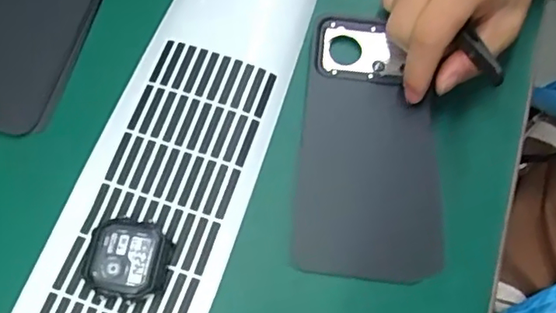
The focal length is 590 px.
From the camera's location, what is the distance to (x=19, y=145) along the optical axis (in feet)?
1.110

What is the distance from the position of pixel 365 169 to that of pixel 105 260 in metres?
0.151

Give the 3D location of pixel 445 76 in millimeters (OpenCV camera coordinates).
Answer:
(92, -44, 324)

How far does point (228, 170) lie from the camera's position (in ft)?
1.078

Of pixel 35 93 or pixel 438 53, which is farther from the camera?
pixel 35 93

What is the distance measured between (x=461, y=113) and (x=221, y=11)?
156mm

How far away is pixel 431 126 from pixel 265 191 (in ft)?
0.345

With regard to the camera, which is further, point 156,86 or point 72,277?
point 156,86

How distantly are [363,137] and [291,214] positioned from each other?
63 mm

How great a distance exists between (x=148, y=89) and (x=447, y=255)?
193 mm

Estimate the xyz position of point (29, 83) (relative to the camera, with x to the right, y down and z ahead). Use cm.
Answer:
(-14.8, -4.3, 35.1)

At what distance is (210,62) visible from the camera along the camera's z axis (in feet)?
1.141

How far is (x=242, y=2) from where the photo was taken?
36.2 cm

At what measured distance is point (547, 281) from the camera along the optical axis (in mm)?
455

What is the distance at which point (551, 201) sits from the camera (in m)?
0.456

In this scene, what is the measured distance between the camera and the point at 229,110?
0.338 meters

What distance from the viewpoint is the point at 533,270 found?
0.464 meters

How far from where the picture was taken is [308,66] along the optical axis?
350 millimetres

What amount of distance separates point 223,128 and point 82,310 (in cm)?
12.2

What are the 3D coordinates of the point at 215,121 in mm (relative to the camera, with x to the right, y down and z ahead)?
(-36, -20, 337)

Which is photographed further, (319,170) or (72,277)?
(319,170)
